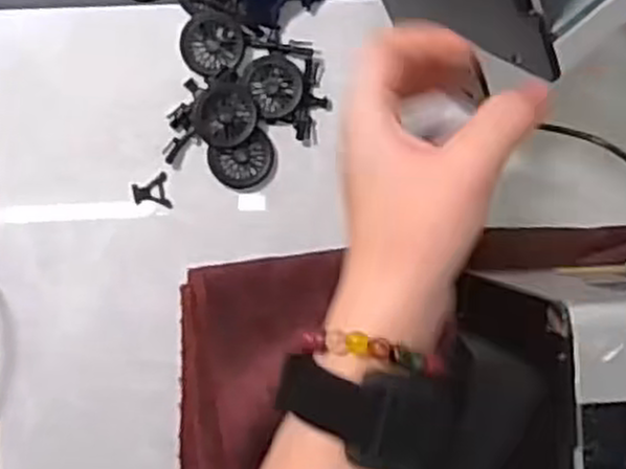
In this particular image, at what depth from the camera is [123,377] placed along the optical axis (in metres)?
0.468

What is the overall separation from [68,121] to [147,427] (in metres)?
0.179

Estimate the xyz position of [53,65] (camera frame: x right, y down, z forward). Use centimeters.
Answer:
(-15.0, -9.7, 44.8)

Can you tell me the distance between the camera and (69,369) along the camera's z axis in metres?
0.463

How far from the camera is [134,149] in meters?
0.459

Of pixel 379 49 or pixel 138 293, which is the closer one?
pixel 379 49

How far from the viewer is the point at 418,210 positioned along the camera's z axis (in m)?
0.295

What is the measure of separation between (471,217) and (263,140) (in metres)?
0.203

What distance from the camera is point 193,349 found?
0.465m

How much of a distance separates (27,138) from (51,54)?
1.98 inches

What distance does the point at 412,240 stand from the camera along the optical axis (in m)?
0.296

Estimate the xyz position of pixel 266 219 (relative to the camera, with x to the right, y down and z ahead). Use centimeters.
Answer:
(-2.8, -1.0, 47.7)

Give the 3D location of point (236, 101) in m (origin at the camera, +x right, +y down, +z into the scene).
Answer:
(-0.045, -0.078, 0.462)

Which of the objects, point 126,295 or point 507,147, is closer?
point 507,147

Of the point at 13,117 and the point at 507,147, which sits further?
the point at 13,117

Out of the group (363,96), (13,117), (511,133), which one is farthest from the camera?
(13,117)

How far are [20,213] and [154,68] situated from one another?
112mm

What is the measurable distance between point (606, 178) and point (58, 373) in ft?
1.118

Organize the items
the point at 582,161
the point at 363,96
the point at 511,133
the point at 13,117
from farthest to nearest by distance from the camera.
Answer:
1. the point at 582,161
2. the point at 13,117
3. the point at 363,96
4. the point at 511,133

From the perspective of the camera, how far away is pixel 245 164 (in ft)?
1.546

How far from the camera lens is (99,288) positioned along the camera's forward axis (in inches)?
18.27

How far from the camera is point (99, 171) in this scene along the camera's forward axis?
0.457 metres

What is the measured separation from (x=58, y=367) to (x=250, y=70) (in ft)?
0.665
